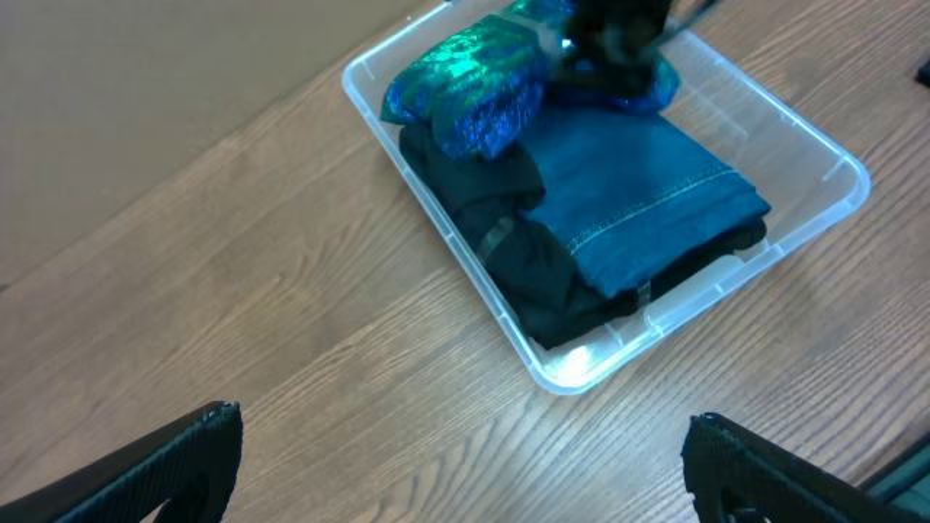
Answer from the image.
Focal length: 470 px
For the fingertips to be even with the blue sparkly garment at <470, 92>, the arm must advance 352 millimeters.
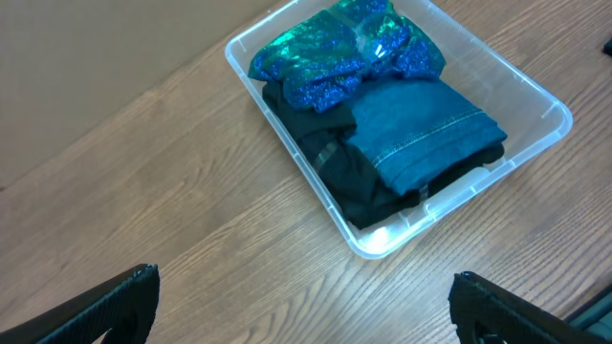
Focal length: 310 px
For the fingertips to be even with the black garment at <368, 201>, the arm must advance 268 millimeters.
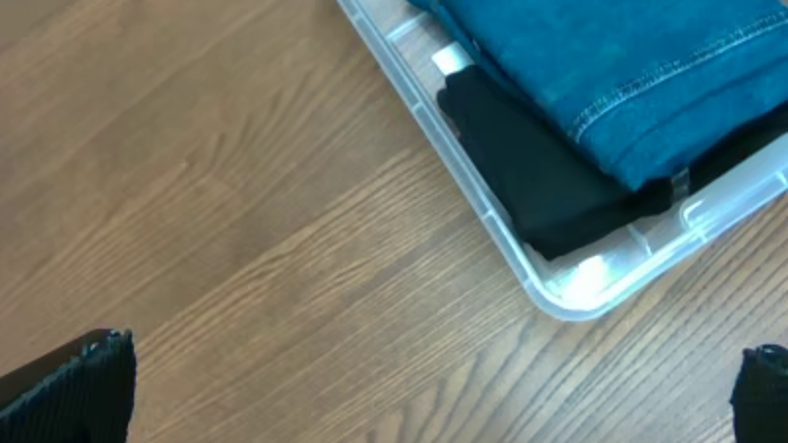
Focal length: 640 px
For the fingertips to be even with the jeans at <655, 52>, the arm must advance 311 millimeters.
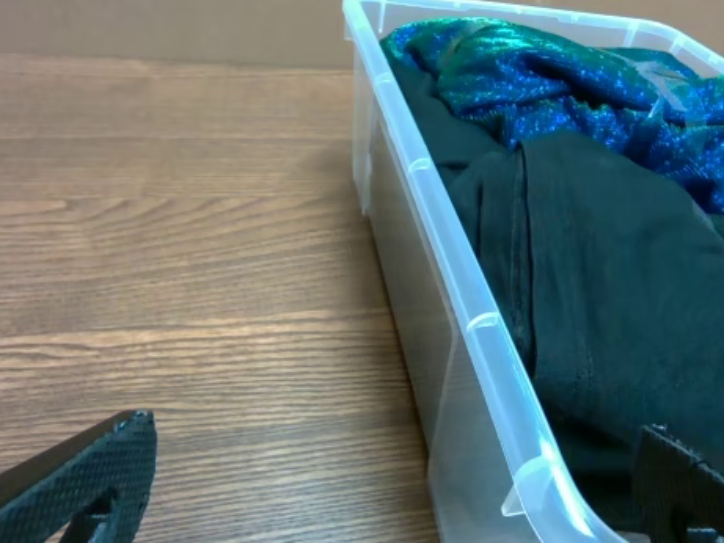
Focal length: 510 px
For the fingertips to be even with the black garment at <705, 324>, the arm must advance 61 millimeters.
